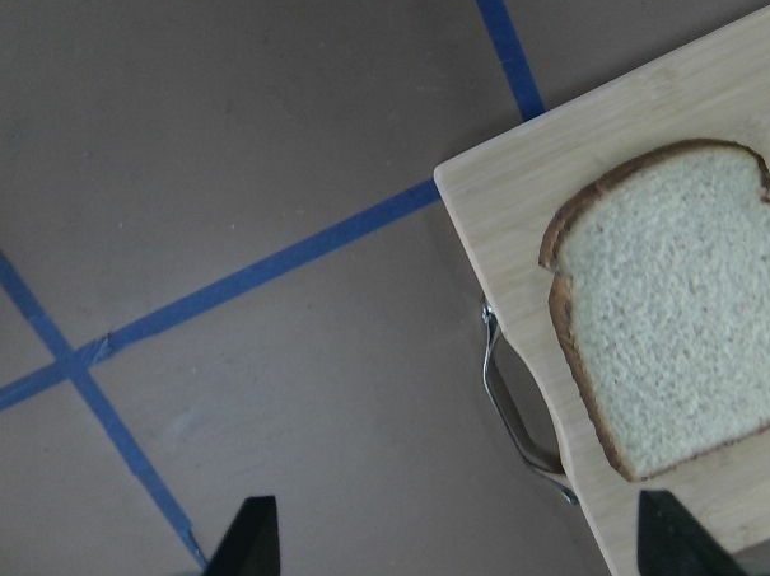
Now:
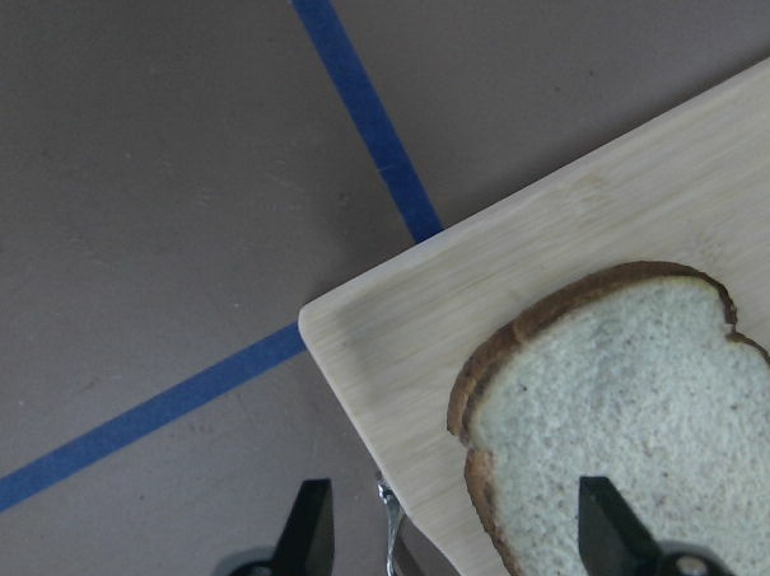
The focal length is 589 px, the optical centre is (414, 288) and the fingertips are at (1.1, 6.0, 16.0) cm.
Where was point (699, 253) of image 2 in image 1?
[746, 136]
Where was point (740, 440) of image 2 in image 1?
[767, 286]
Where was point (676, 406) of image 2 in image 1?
[717, 252]
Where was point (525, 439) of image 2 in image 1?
[598, 270]
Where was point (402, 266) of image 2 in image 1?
[514, 135]
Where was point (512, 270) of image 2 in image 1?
[598, 140]
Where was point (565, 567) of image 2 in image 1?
[621, 376]
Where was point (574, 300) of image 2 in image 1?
[644, 161]
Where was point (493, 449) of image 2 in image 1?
[573, 274]
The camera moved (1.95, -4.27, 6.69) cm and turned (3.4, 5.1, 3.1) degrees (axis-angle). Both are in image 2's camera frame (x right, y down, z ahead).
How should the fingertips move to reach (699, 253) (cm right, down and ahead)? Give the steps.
Same point in image 1: (746, 136)
Lens distortion: small
With the camera's turn undone = (746, 136) rotated by (-3.4, -5.1, -3.1) degrees = (669, 163)
Parallax in y = 163 - 253 = -90 px
Pixels from centre = 163 - 288 = -125 px
Depth = (focal length × move down - pixels from centre × move ahead) / parallax = (589 × (-4.27) - (-125) × 6.69) / (-90) = (-2515.03 - (-836.25)) / (-90) = -1678.78 / (-90) = 18.7 cm
Right of the camera = (x - centre x) × depth / focal length = (699 - 414) × 18.7 / 589 = 9.0 cm
Down from the camera = (y - centre y) × depth / focal length = (253 - 288) × 18.7 / 589 = -1.1 cm
Offset = (right, down, depth) - fingertips = (9.0, -1.1, 18.7) - (1.1, 6.0, 16.0) = (7.9, -7.1, 2.7) cm
Between the fingers? no
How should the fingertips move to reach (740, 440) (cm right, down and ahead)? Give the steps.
Same point in image 1: (767, 286)
Lens distortion: small
With the camera's turn undone = (767, 286) rotated by (-3.4, -5.1, -3.1) degrees = (700, 303)
Parallax in y = 303 - 440 = -137 px
Pixels from centre = 303 - 288 = 15 px
Depth = (focal length × move down - pixels from centre × move ahead) / parallax = (589 × (-4.27) - 15 × 6.69) / (-137) = (-2515.03 - 100.35) / (-137) = -2615.38 / (-137) = 19.1 cm
Right of the camera = (x - centre x) × depth / focal length = (740 - 414) × 19.1 / 589 = 10.6 cm
Down from the camera = (y - centre y) × depth / focal length = (440 - 288) × 19.1 / 589 = 4.9 cm
Offset = (right, down, depth) - fingertips = (10.6, 4.9, 19.1) - (1.1, 6.0, 16.0) = (9.5, -1.1, 3.1) cm
Between the fingers? no
